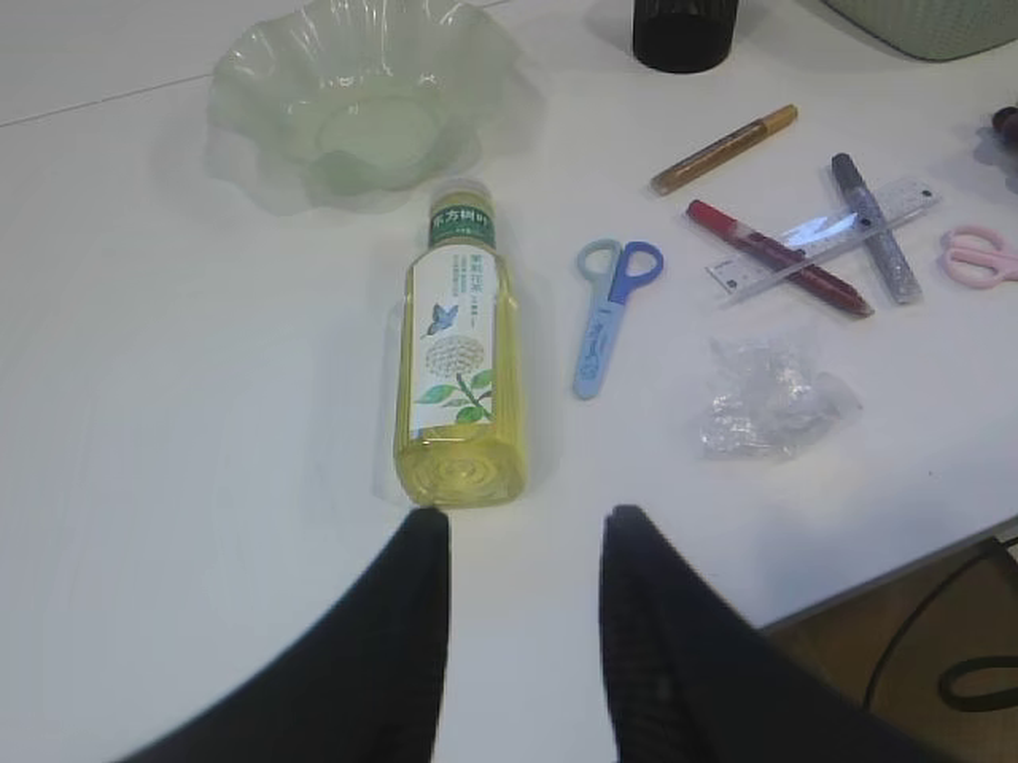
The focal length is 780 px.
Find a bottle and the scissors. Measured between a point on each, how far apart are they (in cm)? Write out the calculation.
Bottle: pixel (462, 453), depth: about 35.8 cm
Scissors: pixel (613, 285), depth: about 47.6 cm
Difference across the image: about 12.2 cm
Depth difference = 47.6 - 35.8 = 11.8 cm
Total distance = sqrt(difference across the image^2 + depth difference^2) = sqrt(12.2^2 + 11.8^2) = 17.0 cm
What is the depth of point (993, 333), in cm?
44.3
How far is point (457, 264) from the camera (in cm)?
41.6
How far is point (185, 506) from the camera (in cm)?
40.7
